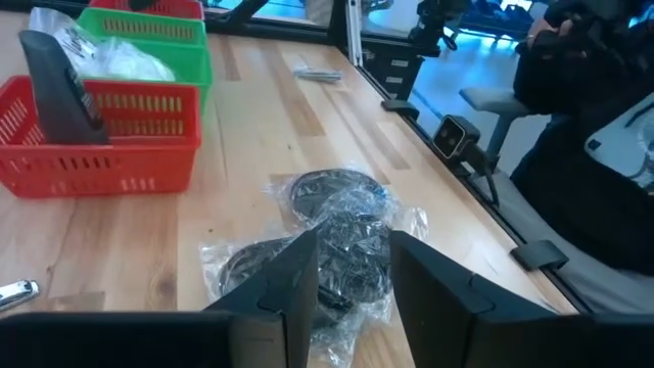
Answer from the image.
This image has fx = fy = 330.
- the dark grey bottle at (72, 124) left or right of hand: Left.
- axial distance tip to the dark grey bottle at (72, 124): 15.9 centimetres.
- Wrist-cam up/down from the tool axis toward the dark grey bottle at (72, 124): Up.
